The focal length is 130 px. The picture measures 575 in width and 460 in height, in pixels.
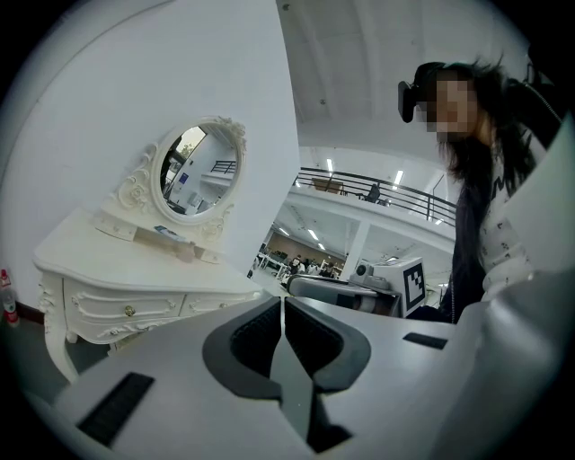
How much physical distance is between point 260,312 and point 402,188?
4237mm

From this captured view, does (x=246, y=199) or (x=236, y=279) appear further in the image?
(x=246, y=199)

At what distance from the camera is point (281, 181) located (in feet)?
4.36

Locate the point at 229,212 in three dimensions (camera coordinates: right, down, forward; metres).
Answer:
(-0.391, -0.117, 0.901)

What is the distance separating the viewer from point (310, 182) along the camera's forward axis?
3750mm

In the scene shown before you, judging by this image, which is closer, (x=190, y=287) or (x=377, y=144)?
(x=190, y=287)

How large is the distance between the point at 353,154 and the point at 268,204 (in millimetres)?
4565

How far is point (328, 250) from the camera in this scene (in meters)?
5.27

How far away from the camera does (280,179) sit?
1305mm

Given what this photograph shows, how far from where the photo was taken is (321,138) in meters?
4.34

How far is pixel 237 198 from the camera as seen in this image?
0.91 m

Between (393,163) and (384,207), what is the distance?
99.24 inches

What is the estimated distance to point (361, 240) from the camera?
2542 millimetres

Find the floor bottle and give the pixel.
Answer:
[8, 302]

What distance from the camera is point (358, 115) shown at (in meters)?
3.19

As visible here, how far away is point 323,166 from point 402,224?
12.636 ft

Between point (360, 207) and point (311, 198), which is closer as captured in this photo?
point (360, 207)

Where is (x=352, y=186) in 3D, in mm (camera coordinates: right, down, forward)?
(1775, -1139, 3294)

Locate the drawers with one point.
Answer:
[125, 309]
